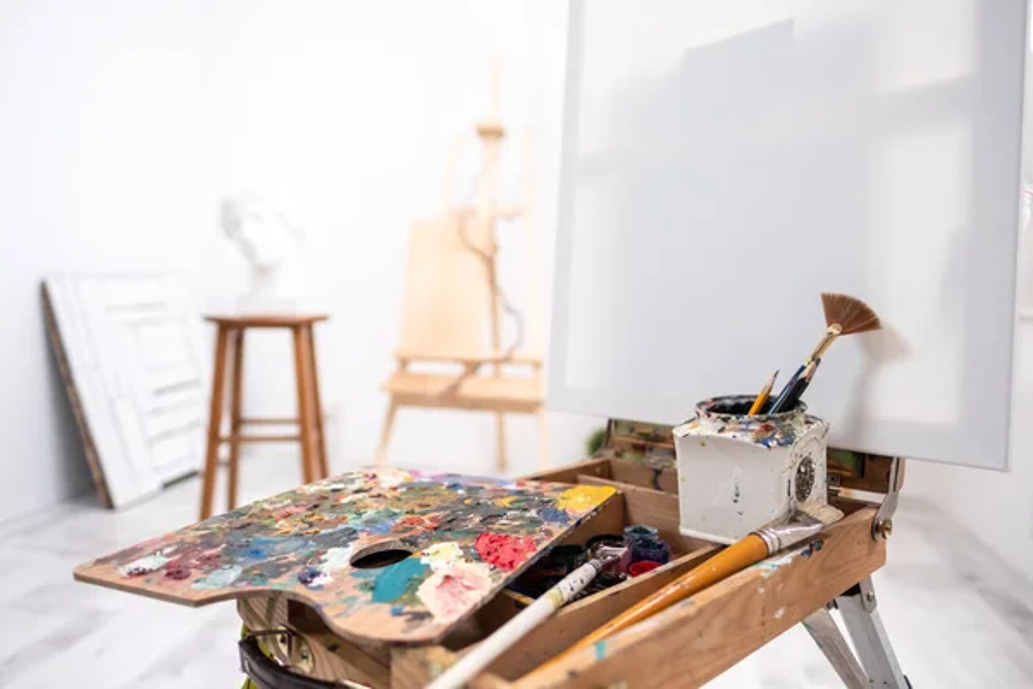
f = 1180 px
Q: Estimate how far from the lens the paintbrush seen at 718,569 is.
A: 29.4 inches
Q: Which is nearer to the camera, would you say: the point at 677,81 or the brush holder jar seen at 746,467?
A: the brush holder jar seen at 746,467
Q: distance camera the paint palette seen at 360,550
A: 30.0 inches
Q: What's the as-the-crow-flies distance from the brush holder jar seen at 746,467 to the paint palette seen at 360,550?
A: 10.6 inches
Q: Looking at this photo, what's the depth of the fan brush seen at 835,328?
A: 33.5 inches
